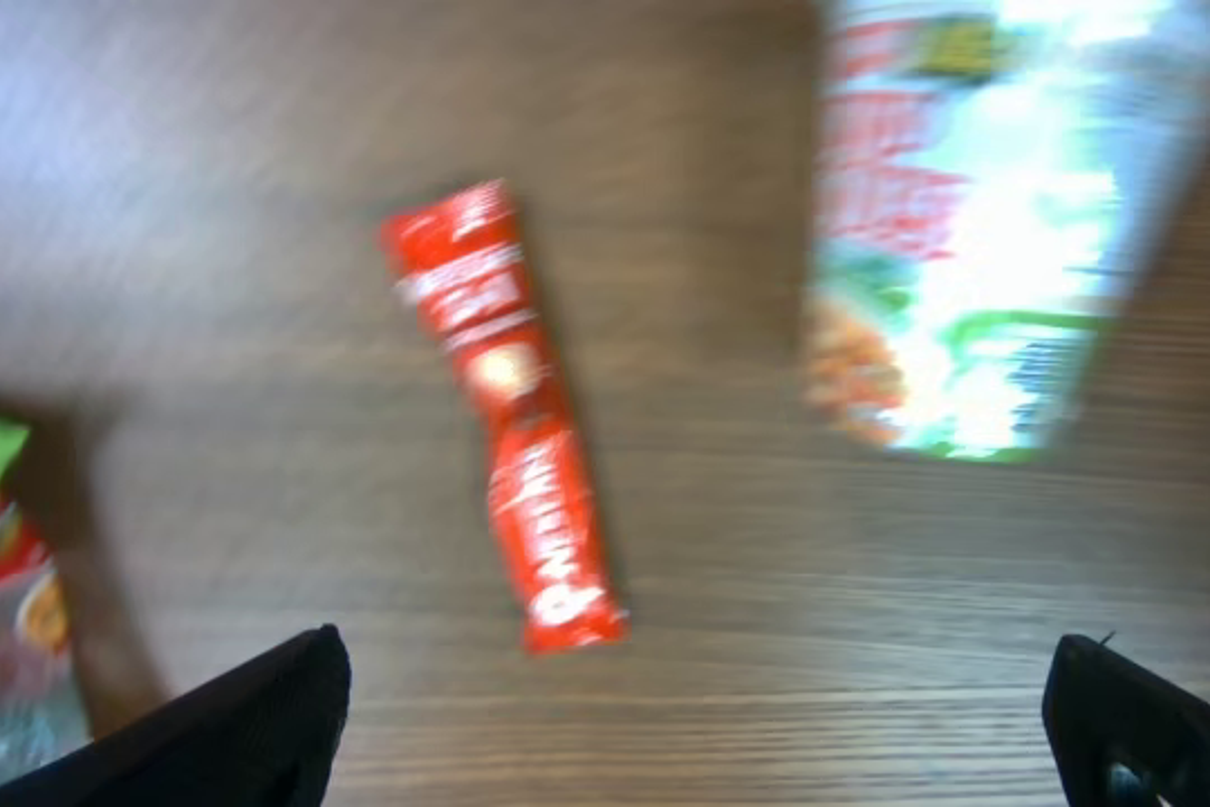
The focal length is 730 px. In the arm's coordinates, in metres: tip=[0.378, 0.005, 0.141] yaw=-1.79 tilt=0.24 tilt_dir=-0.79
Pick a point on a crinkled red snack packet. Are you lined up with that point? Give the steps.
Crinkled red snack packet: pixel (451, 243)
Where the gripper would land: (638, 406)
Offset right in the picture ≈ -0.057 m
Offset up in the picture ≈ 0.052 m
Picture right, in the arm's axes = (cos(yaw), sin(yaw)) = (cos(-1.79), sin(-1.79)) = (-0.217, -0.976)
Picture up, in the arm's axes = (-sin(yaw), cos(yaw)) = (0.976, -0.217)
Move = offset right * picture right + offset up * picture up = -0.057 * (-0.217, -0.976) + 0.052 * (0.976, -0.217) = (0.063, 0.044) m
New position = tip + move = (0.378, 0.005) + (0.063, 0.044) = (0.441, 0.049) m
Distance to move = sqrt(0.063^2 + 0.044^2) = 0.077 m
Lined up (within 0.02 m)? 0.077 >= 0.02, so no
